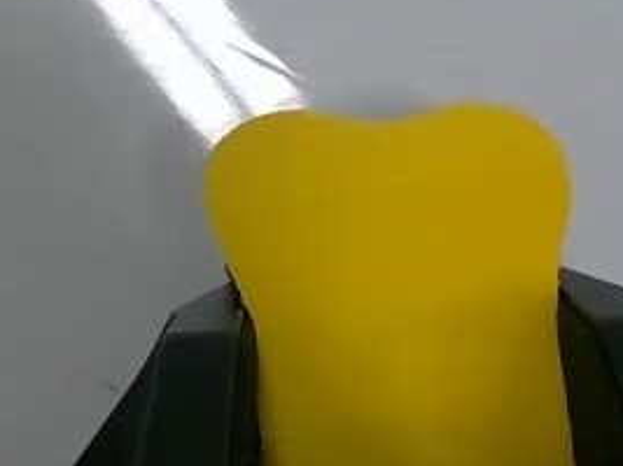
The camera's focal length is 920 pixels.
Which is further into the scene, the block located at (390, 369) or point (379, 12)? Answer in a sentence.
Between the block located at (390, 369) and point (379, 12), the more distant from the lens is point (379, 12).
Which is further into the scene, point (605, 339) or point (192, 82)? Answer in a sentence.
Between point (605, 339) and point (192, 82), the more distant from the lens is point (192, 82).
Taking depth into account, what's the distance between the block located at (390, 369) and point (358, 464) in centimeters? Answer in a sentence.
Point (358, 464) lies at a distance from the block located at (390, 369) of about 0.9 cm.
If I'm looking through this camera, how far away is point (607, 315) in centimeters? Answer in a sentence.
From the lens, point (607, 315) is about 8.2 cm away.
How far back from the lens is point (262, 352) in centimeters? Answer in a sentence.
The camera is separated from point (262, 352) by 8.4 cm.
